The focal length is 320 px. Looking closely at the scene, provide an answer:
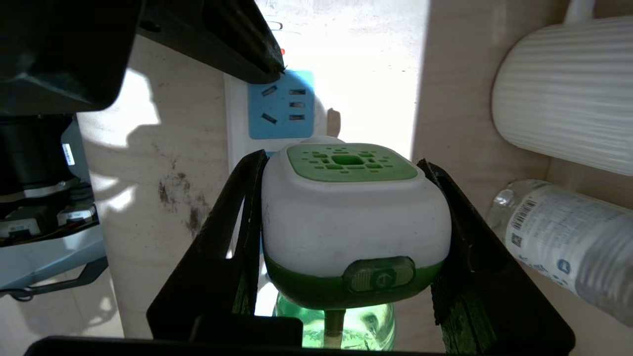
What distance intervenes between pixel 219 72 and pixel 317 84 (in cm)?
5.7

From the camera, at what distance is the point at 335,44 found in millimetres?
189

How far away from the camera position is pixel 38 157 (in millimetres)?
626

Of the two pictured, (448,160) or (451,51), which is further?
(448,160)

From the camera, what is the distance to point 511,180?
27.3 cm

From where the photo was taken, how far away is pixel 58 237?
2.132 feet

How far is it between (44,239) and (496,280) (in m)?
0.835

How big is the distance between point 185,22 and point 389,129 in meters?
0.152

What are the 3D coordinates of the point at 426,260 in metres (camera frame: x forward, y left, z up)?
(0.078, -0.027, -0.020)

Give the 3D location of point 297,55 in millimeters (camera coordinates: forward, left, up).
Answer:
(184, 11, 70)

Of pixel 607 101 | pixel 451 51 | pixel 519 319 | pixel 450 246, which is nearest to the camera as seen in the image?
pixel 519 319

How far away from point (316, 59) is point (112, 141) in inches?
4.83

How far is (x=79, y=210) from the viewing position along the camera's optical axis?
0.723 m

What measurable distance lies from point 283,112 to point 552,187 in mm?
222

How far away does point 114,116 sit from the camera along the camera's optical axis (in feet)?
0.552

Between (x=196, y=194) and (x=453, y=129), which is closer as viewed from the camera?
(x=196, y=194)

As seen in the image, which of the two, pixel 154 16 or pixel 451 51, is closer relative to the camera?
pixel 154 16

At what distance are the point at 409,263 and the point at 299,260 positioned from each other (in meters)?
0.026

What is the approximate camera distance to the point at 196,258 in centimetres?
7.4

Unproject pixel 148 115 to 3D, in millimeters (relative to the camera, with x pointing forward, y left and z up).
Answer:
(171, 90, 33)

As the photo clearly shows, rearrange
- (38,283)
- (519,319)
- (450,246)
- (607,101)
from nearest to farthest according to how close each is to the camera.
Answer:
(519,319)
(450,246)
(607,101)
(38,283)

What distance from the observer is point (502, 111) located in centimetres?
23.0

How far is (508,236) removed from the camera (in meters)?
0.254
